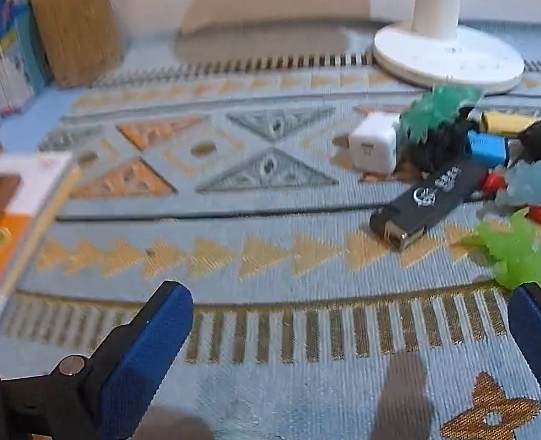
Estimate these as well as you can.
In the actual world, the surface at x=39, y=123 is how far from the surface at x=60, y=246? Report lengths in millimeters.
approx. 195 millimeters
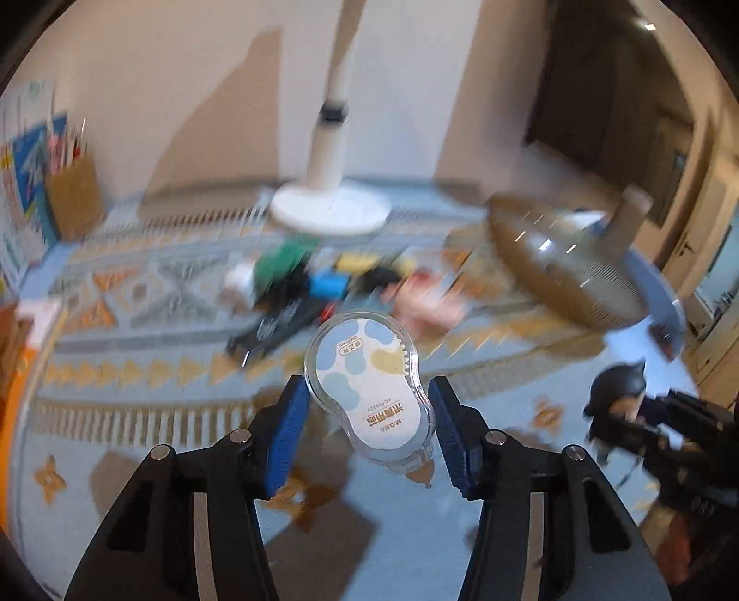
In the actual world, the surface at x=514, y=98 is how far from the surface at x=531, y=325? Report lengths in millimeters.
approx. 433 millimeters
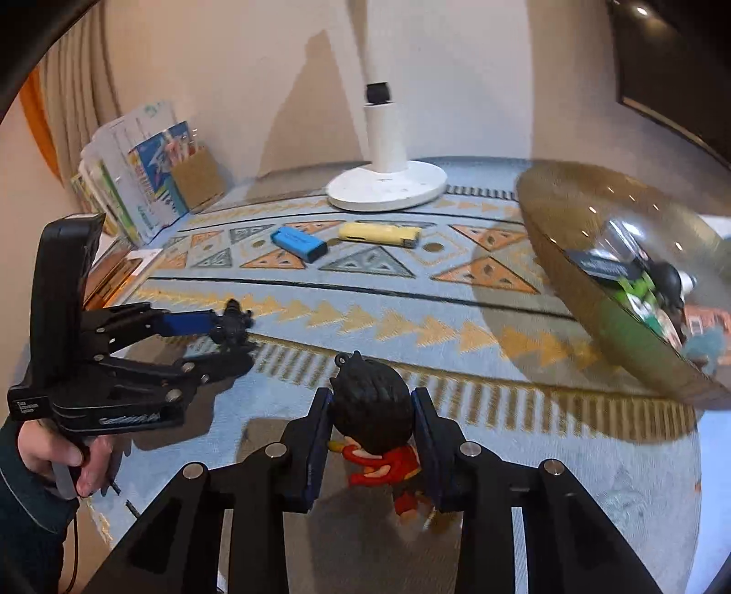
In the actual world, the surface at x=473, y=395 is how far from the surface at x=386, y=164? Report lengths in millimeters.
approx. 321 millimeters
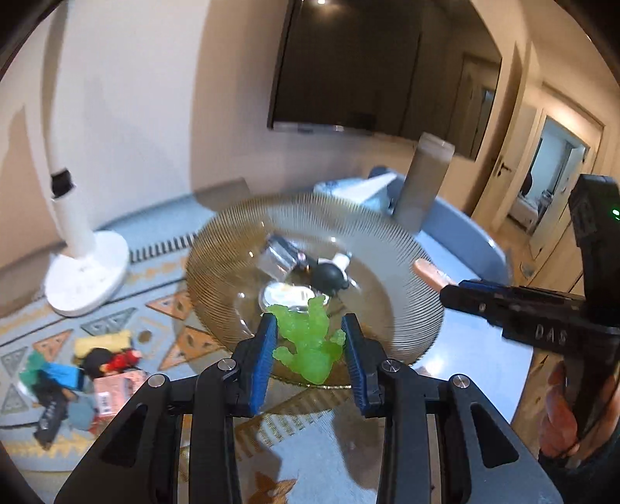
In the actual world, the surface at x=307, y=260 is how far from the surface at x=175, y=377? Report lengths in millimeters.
approx. 211 millimeters
